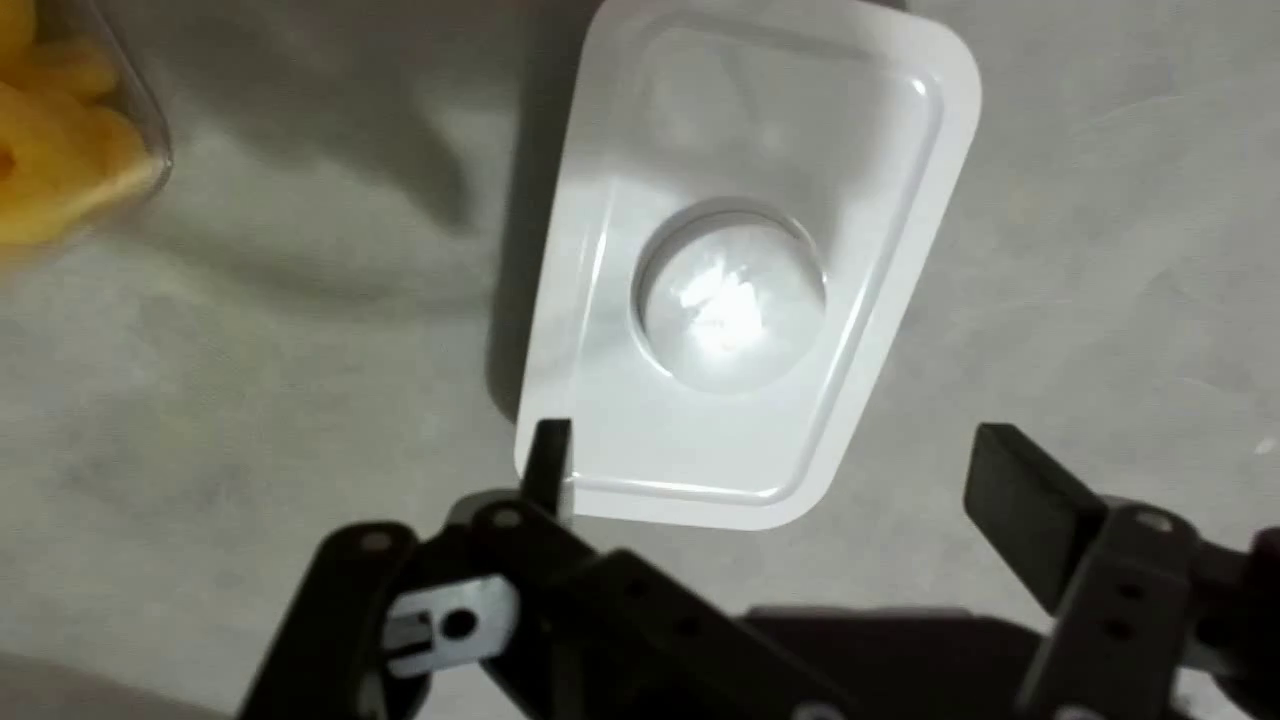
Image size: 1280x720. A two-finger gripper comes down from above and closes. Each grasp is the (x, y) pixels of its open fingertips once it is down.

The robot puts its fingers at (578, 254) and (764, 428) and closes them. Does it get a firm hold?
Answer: No

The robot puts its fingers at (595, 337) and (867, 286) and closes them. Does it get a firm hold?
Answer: Yes

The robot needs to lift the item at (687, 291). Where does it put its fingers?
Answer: [[619, 366], [853, 239]]

